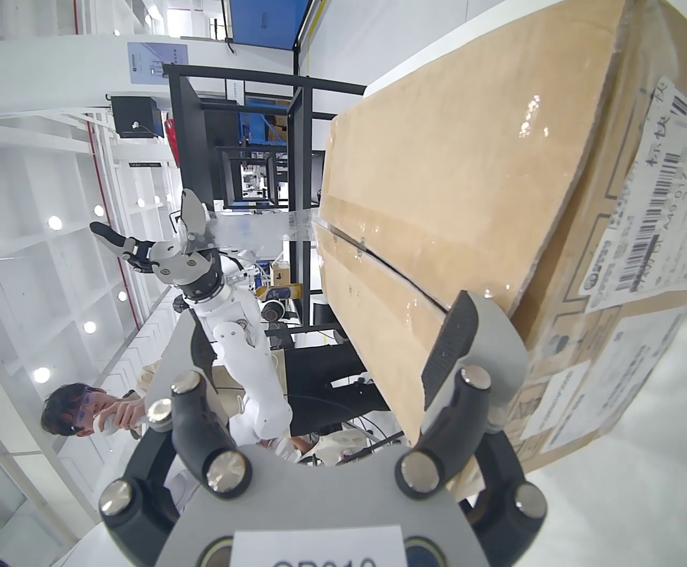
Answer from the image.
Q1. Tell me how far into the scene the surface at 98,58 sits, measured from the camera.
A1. About 253.7 centimeters.

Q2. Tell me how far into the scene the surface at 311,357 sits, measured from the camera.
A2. About 99.5 centimeters.

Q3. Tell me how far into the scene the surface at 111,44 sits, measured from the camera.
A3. About 253.3 centimeters.

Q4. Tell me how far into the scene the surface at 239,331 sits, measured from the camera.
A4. About 45.6 centimeters.

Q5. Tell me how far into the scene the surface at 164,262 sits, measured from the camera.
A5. About 33.5 centimeters.

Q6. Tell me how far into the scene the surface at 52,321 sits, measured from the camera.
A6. About 305.8 centimeters.

